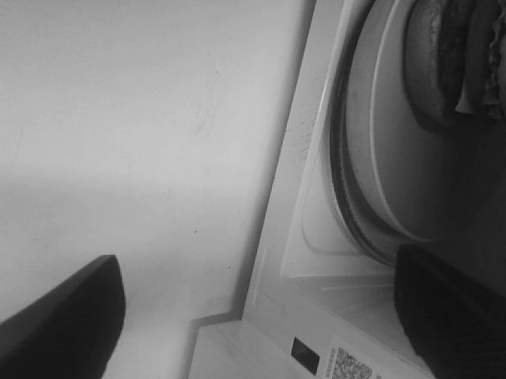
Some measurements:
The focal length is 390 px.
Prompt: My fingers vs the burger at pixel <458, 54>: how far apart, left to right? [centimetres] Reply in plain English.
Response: The horizontal offset in the image from the tool tip to the burger at pixel <458, 54> is 12.7 cm to the right.

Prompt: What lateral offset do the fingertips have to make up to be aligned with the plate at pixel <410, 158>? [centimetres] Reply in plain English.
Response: The side-to-side move that centers the gripper on the plate at pixel <410, 158> is 12.2 cm to the right.

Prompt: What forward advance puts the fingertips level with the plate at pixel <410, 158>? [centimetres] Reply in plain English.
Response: The plate at pixel <410, 158> lies ahead of the gripper tips, along the gripper axis, by 18.1 cm.

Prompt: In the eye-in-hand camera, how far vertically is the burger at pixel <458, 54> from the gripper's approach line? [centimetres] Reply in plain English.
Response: In gripper coordinates, the vertical delta from the gripper's pointing axis to the burger at pixel <458, 54> is 5.4 cm up.

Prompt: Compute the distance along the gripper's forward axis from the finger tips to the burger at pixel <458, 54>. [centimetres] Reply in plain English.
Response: Moving straight along its axis, the tool tip reaches the level of the burger at pixel <458, 54> after 14.8 cm.

